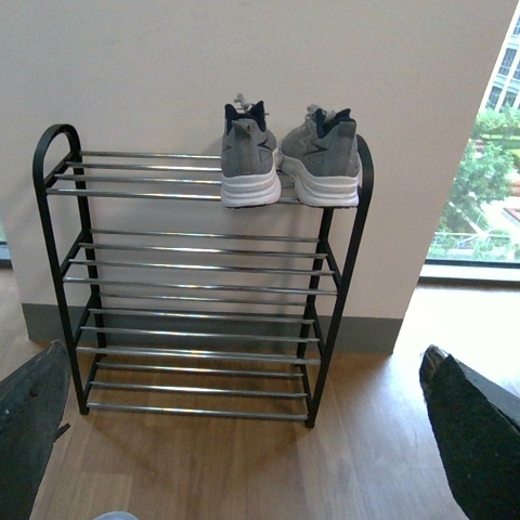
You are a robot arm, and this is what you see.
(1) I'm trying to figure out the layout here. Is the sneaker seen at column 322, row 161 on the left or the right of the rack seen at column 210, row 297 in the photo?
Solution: right
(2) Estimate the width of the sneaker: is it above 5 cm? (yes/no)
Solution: Yes.
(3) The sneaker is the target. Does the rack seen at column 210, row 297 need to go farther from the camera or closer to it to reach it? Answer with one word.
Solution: closer
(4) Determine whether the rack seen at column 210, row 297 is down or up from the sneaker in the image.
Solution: down
